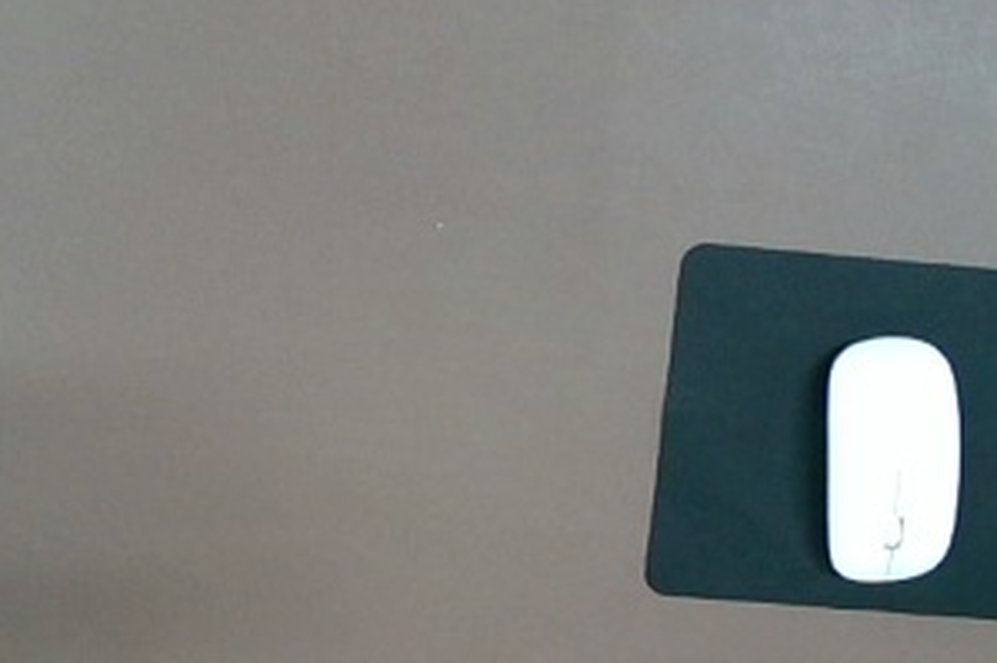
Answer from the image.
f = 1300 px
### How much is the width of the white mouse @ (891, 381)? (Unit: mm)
approx. 58 mm

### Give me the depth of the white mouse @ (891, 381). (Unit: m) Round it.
approx. 0.57 m

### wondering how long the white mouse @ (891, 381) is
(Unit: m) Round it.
approx. 0.11 m

